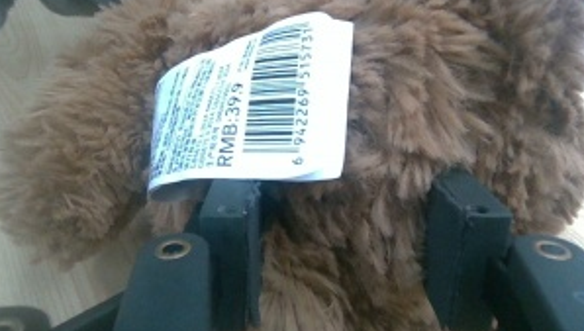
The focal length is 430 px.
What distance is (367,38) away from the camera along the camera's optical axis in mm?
92

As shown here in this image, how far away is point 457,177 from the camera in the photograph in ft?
0.277

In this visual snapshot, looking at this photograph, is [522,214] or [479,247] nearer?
[479,247]

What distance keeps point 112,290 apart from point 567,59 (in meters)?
0.174

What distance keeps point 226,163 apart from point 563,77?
0.073m

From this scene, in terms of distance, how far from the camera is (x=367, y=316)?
0.092m

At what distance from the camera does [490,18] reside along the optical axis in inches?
3.58

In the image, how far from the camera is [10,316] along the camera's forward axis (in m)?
0.058

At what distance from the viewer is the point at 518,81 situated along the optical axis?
9.0cm

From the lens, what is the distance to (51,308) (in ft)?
0.553

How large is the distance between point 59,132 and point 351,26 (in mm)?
78

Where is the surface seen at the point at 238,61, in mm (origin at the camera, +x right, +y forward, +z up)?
(-12, 96, 23)

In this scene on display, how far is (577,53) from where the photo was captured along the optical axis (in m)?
0.086

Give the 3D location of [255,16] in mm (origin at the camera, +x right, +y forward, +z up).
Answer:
(-9, 103, 36)

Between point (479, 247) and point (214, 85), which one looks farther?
point (214, 85)

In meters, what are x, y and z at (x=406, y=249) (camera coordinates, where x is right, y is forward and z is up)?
(0.023, 0.086, -0.017)

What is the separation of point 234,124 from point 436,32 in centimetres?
4.8

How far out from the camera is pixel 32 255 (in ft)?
0.599

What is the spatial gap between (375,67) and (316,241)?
0.039 m

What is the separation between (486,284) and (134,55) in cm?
10.6
